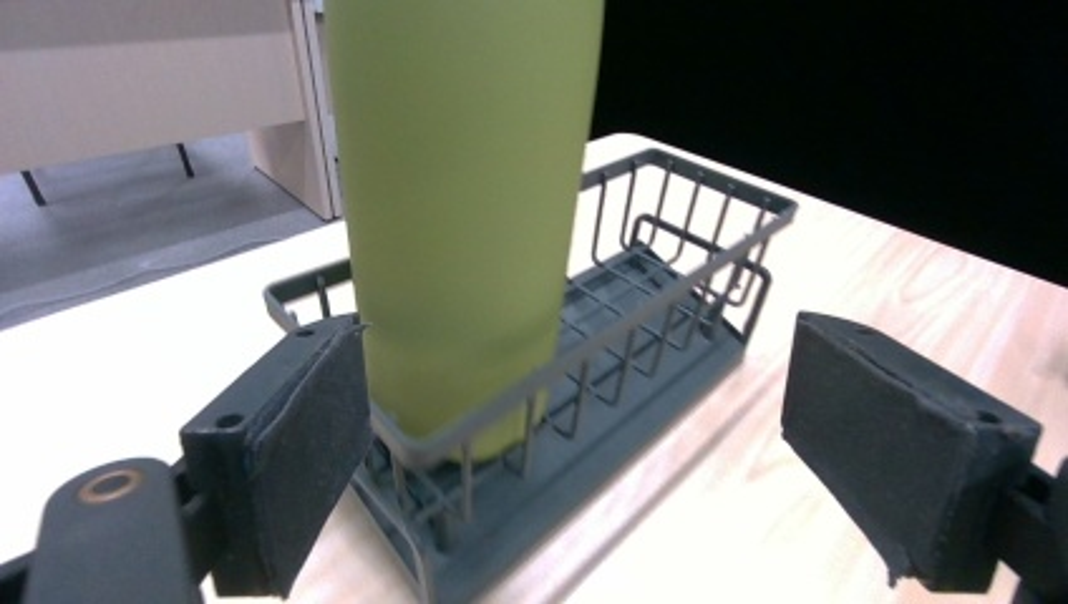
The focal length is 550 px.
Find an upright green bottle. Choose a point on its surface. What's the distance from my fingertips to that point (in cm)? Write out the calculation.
Where the fingertips would meet: pixel (580, 338), depth ≈ 11.4 cm
Upright green bottle: pixel (462, 215), depth ≈ 13.7 cm
Ahead = object depth − fingertip depth = 13.7 − 11.4 = 2.3 cm
Right of the fingertips ≈ -2.8 cm
Down from the fingertips ≈ -2.9 cm
Straight-line distance = √(ahead² + right² + down²) = √(2.3² + (-2.8)² + (-2.9)²) = 4.6 cm
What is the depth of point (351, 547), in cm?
22.1
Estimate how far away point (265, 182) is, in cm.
198.0
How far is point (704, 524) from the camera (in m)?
0.241
